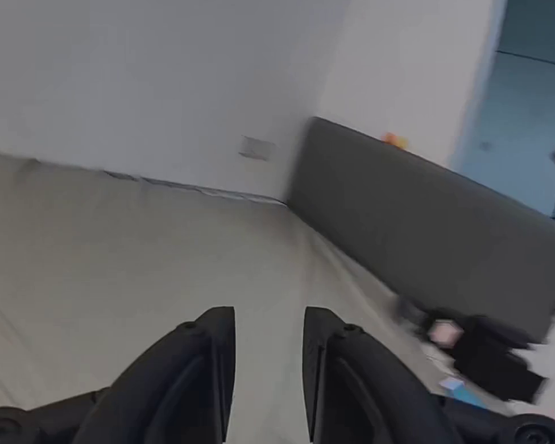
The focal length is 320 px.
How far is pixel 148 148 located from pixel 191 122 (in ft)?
0.771

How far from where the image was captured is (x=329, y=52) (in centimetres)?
155.6

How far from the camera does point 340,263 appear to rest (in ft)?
4.279

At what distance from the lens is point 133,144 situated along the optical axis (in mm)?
1320

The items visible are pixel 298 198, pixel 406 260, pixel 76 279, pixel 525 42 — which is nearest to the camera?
pixel 76 279

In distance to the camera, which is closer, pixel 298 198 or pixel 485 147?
pixel 298 198

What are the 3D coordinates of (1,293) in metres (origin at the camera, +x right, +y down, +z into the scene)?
(-0.610, 0.187, 0.544)

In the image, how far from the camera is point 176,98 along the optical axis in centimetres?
131.7

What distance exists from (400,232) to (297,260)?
401 mm

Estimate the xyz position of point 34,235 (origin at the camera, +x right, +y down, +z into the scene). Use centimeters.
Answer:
(-69.7, 6.3, 76.8)

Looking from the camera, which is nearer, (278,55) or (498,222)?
(498,222)

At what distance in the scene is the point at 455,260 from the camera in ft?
3.160

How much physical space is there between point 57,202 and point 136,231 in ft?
1.028

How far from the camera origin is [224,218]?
4.460ft

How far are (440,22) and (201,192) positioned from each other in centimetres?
133.6

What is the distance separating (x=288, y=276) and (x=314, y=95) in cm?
103.7

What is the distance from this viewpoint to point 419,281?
1080 millimetres

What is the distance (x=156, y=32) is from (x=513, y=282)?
62.67 inches

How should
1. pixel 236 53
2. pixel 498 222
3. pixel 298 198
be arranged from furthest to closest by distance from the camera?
pixel 298 198
pixel 236 53
pixel 498 222

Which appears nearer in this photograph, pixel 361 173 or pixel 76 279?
pixel 76 279

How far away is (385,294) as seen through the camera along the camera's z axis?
115.8 centimetres

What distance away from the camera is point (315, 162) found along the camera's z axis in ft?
5.319

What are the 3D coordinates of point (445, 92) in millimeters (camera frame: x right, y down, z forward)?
(652, -477, 1064)
